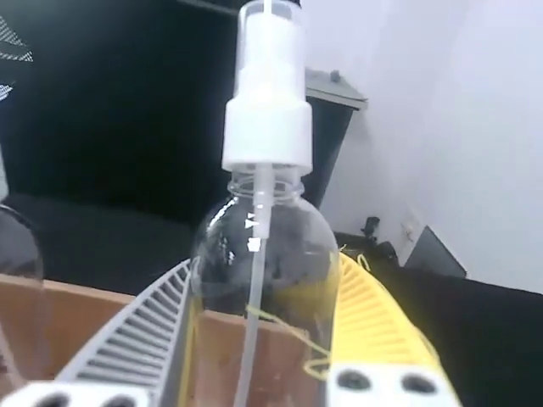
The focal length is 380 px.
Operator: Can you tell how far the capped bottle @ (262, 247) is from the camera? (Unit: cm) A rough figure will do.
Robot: Relative to the camera, the capped bottle @ (262, 247) sits at a depth of 10 centimeters.
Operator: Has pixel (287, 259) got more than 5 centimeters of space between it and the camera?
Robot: yes
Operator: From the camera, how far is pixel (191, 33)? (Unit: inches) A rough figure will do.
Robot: The z-distance from the camera to pixel (191, 33) is 21 inches.
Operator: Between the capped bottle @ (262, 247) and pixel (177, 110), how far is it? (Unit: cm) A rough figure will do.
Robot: The distance of pixel (177, 110) from the capped bottle @ (262, 247) is about 52 centimeters.
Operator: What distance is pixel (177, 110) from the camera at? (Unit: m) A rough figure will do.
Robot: In this image, the depth of pixel (177, 110) is roughly 0.58 meters.
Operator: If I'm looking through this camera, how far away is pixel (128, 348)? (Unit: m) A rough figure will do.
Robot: In camera coordinates, pixel (128, 348) has a depth of 0.09 meters.
